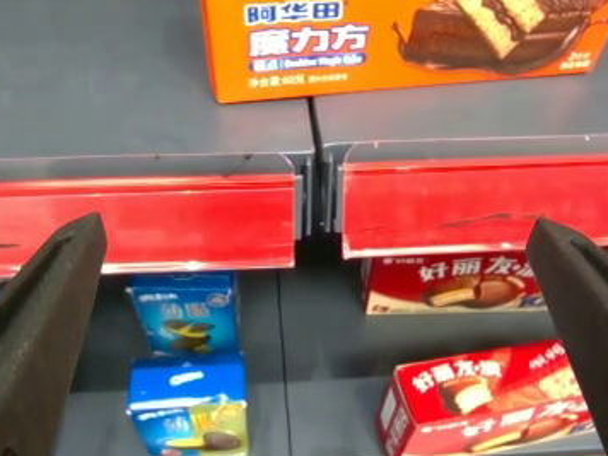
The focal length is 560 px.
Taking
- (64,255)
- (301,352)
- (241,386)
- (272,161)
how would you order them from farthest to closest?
(301,352), (241,386), (272,161), (64,255)

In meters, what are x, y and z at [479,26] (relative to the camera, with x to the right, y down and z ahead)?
(0.072, -0.083, 0.237)

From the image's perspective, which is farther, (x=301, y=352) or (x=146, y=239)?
(x=301, y=352)

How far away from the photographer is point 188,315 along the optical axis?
0.534 meters

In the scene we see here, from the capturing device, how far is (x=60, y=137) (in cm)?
22.6

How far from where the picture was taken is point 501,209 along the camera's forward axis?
0.787ft

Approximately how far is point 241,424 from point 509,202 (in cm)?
33.9

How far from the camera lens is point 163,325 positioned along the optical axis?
0.541 m

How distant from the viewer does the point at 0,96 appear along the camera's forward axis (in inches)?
9.59

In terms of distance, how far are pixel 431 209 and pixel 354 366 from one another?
1.318 feet

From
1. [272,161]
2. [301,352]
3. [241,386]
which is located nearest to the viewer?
[272,161]

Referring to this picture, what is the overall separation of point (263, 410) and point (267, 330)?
9.4 cm

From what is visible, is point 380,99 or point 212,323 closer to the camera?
point 380,99

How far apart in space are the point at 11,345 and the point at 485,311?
0.625 metres

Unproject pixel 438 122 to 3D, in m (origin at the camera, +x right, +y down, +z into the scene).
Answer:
(0.056, -0.044, 0.238)

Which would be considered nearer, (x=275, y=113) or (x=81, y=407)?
(x=275, y=113)

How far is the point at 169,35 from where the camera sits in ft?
0.922

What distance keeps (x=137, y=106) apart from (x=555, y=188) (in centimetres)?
18.1

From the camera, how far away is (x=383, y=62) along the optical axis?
24.2cm

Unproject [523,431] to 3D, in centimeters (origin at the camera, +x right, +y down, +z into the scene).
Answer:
(20.1, 18.7, 51.0)

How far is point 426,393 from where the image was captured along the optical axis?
1.570ft

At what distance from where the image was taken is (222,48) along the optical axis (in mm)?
224

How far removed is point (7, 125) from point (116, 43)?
0.236ft
